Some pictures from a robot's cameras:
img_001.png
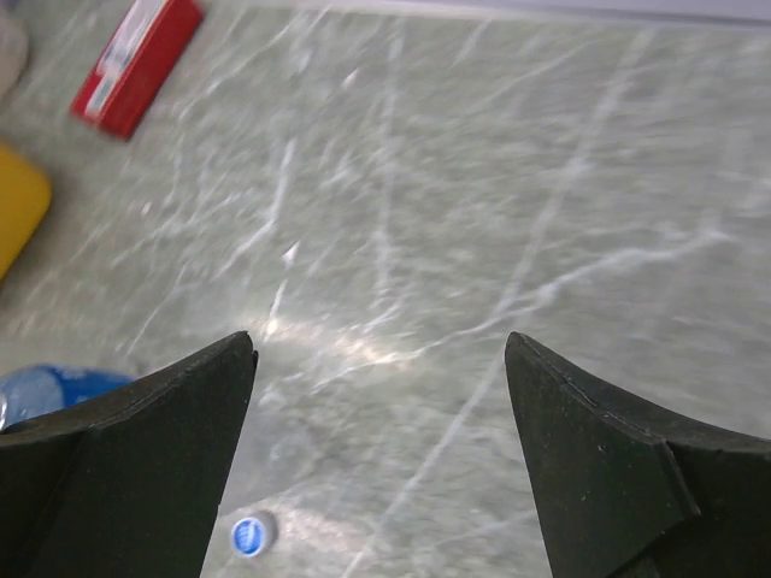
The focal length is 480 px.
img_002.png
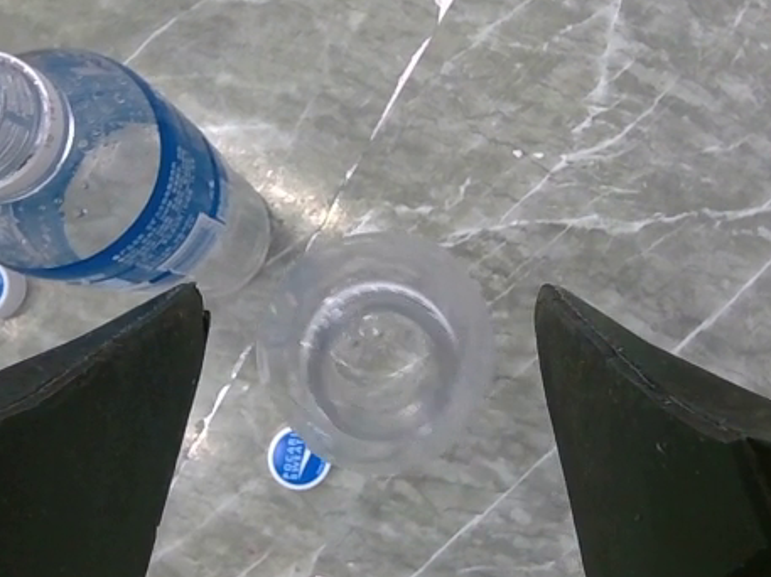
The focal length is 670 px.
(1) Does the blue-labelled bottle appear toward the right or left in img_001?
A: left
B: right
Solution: A
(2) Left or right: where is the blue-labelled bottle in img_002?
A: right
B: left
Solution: B
